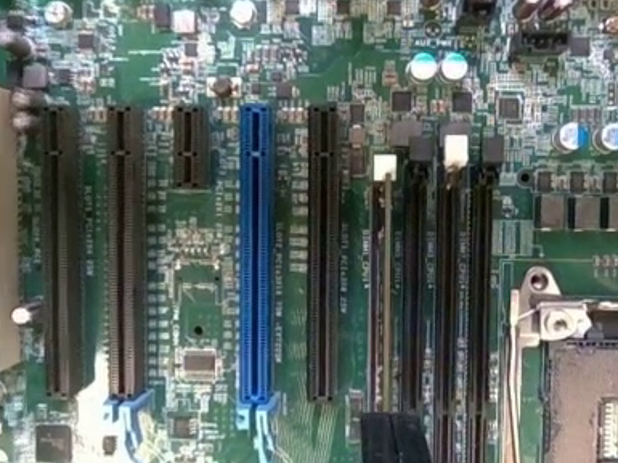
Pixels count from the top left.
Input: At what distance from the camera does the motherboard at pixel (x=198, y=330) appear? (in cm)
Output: 20
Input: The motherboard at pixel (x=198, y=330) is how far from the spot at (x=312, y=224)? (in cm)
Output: 5
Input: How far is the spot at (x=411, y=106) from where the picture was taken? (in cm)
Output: 20
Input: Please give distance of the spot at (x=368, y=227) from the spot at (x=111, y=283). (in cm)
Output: 8
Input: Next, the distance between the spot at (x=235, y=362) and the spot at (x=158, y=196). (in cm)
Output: 6
